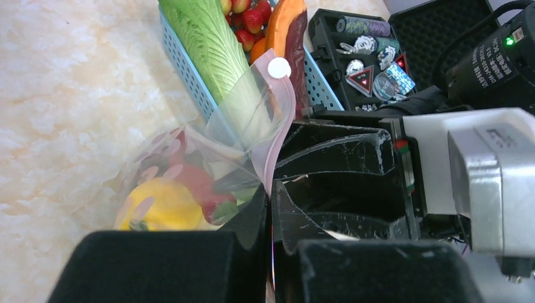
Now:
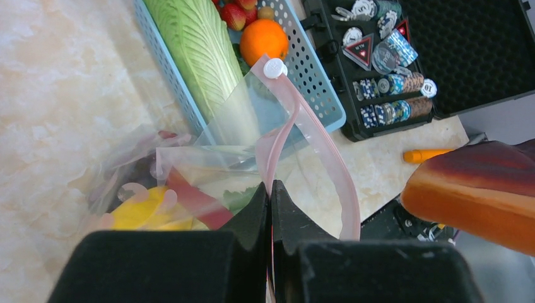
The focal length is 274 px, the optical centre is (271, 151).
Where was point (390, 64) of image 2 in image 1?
[390, 92]
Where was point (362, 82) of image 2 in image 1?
[364, 107]
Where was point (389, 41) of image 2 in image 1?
[388, 72]
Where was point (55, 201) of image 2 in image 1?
[91, 197]
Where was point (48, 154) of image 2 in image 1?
[90, 157]
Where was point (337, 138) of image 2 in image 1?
hidden
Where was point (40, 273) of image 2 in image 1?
hidden
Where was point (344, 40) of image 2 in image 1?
[348, 70]
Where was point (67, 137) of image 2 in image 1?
[106, 143]
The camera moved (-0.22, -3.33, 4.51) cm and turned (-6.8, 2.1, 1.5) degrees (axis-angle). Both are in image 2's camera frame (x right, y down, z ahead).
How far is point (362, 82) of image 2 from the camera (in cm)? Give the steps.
Same point in image 1: (364, 107)
Lens distortion: small
With the camera's turn undone = (364, 107) rotated by (6.8, -2.1, -1.5) degrees = (354, 71)
Disparity in y = 71 - 82 = -11 px
Pixels from centre = 71 - 151 = -80 px
Depth = (focal length × move down - pixels from centre × move ahead) / disparity = (274 × (-3.33) - (-80) × 4.51) / (-11) = (-912.42 - (-360.8)) / (-11) = -551.62 / (-11) = 50.1 cm
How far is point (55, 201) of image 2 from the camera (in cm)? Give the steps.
Same point in image 1: (91, 197)
Lens distortion: small
With the camera's turn undone = (91, 197) rotated by (6.8, -2.1, -1.5) degrees = (80, 170)
Disparity in y = 170 - 201 = -31 px
Pixels from centre = 170 - 151 = 19 px
Depth = (focal length × move down - pixels from centre × move ahead) / disparity = (274 × (-3.33) - 19 × 4.51) / (-31) = (-912.42 - 85.69) / (-31) = -998.11 / (-31) = 32.2 cm
